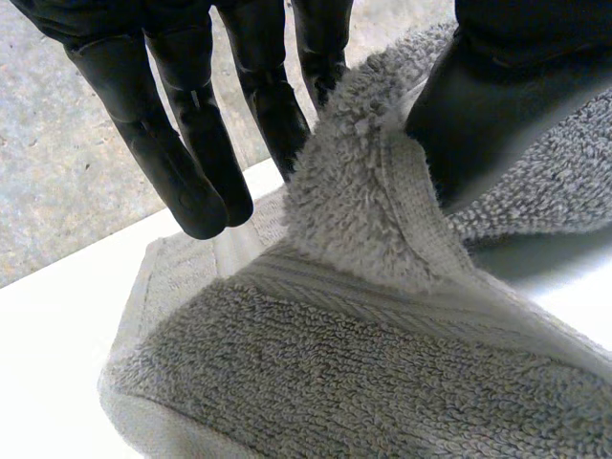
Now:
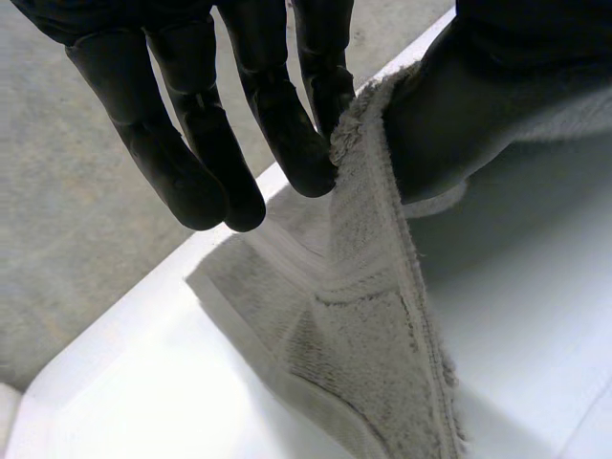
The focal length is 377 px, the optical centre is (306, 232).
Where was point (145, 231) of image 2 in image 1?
[48, 223]
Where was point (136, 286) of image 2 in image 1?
[18, 282]
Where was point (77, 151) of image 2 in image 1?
out of view
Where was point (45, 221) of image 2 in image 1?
out of view
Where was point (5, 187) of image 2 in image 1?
out of view
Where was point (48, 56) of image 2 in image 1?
out of view
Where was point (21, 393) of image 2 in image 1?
out of view
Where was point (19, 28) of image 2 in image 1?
out of view
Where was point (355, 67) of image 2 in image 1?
hidden
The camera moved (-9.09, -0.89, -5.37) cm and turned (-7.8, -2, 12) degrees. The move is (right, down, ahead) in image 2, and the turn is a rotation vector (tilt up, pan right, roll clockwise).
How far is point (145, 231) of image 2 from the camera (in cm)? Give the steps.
In image 1: (48, 223)
Lens distortion: small
Corrected for the turn = (48, 223) rotated by (7.8, 2, -12) degrees = (64, 224)
Shift in x = 64 − 145 = -81 px
Pixels from centre = 64 − 306 = -242 px
Depth = (focal length × move right − pixels from centre × move ahead) ÷ shift = (377 × (-9.09) − (-242) × (-5.37)) ÷ (-81) = (-3426.93 − 1299.54) ÷ (-81) = -4726.47 ÷ (-81) = 58.4 cm
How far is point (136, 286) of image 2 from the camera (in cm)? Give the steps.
In image 1: (18, 282)
Lens distortion: small
Corrected for the turn = (18, 282) rotated by (7.8, 2, -12) degrees = (54, 285)
Shift in x = 54 − 136 = -82 px
Pixels from centre = 54 − 306 = -252 px
Depth = (focal length × move right − pixels from centre × move ahead) ÷ shift = (377 × (-9.09) − (-252) × (-5.37)) ÷ (-82) = (-3426.93 − 1353.24) ÷ (-82) = -4780.17 ÷ (-82) = 58.3 cm
